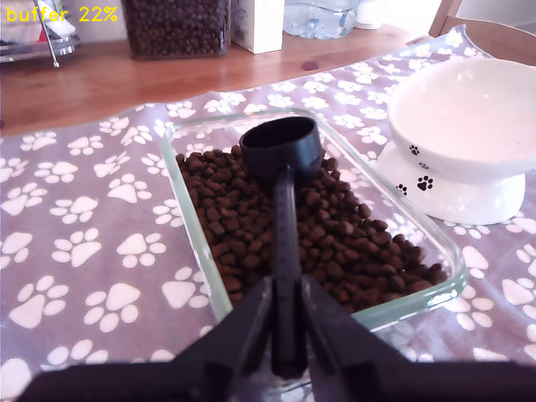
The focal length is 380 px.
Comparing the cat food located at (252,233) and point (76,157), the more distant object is point (76,157).
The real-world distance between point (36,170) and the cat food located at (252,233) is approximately 21 centimeters.
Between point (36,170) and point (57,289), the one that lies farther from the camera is point (36,170).
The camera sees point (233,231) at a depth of 22 centimeters.
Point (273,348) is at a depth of 11 centimeters.
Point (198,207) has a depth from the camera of 23 centimeters.
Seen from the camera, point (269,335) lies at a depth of 12 centimeters.
